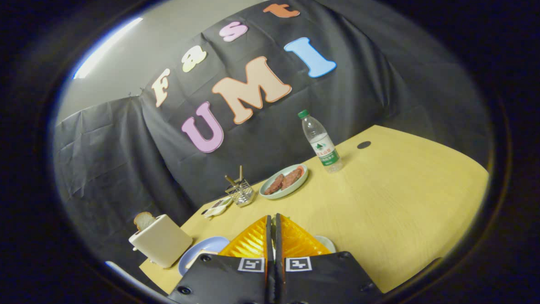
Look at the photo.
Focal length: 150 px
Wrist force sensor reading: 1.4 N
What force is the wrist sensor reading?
1.4 N

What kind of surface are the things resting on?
They are on a light wood-coloured table in front of a black cloth backdrop.

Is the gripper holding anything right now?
No, the gripper doesn't appear to be holding anything.

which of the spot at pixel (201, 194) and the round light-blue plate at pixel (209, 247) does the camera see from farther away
The spot at pixel (201, 194) lies farther out.

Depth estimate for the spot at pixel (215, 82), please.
About 80.1cm.

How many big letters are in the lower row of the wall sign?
There are three big letters in the lower row.

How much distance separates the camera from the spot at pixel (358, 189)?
Looks like 30.0cm.

